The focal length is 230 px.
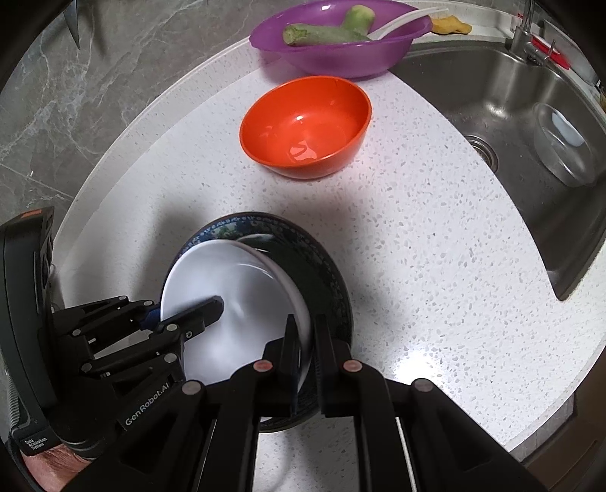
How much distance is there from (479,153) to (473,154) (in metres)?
0.334

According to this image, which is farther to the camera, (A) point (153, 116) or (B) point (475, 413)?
(A) point (153, 116)

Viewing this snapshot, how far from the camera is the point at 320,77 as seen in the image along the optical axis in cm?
16.2

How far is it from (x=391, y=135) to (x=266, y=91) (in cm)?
18.0

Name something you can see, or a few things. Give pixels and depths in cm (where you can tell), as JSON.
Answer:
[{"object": "plate", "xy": [325, 271]}, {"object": "steel sink", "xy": [504, 114]}, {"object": "purple bowl", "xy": [341, 41]}, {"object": "clear glass bowl", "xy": [564, 144]}, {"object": "empty orange bowl", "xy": [306, 125], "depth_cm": 19.9}]

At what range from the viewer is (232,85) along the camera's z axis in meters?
0.273

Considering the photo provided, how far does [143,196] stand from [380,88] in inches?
13.60

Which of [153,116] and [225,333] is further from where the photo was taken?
[153,116]

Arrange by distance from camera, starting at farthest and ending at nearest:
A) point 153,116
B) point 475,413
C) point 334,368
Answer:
point 153,116, point 475,413, point 334,368

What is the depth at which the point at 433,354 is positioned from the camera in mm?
141

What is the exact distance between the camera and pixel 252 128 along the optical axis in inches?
7.03

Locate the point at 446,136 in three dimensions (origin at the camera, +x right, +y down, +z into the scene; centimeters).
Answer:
(13.7, -12.1, 16.9)

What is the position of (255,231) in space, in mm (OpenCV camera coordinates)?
(-32, -19, 147)

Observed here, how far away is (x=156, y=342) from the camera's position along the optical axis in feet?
0.325

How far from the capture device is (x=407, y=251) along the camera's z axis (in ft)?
0.534

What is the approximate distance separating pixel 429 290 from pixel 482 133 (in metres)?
0.499

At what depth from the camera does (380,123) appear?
0.628 feet

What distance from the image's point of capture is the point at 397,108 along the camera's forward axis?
0.622 ft
